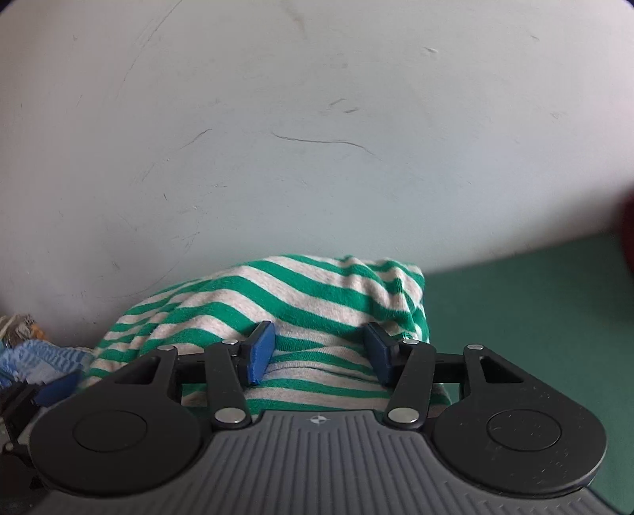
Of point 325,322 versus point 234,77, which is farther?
point 234,77

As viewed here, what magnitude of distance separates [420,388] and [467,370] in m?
0.02

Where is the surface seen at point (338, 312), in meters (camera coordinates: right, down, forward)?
(0.007, 0.023, 0.126)

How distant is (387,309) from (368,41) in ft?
0.51

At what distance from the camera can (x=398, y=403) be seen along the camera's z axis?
6.0 cm

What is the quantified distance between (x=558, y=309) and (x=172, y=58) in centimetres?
33.7

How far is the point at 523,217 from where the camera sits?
195 mm

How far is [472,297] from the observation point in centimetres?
21.0

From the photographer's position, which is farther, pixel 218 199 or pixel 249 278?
pixel 218 199

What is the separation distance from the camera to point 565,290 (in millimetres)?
175

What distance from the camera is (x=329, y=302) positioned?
0.13 meters

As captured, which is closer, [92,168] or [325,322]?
[325,322]

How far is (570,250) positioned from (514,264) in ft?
0.22

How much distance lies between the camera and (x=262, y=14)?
0.437 ft

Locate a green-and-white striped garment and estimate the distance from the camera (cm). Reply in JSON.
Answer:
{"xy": [300, 297], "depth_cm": 13.2}

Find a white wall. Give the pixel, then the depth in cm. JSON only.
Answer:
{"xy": [317, 138], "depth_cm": 18.3}

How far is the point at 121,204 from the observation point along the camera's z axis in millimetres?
225

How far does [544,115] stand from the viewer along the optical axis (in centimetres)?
14.7

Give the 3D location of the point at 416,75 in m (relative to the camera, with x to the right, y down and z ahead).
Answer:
(0.060, -0.115, 0.151)
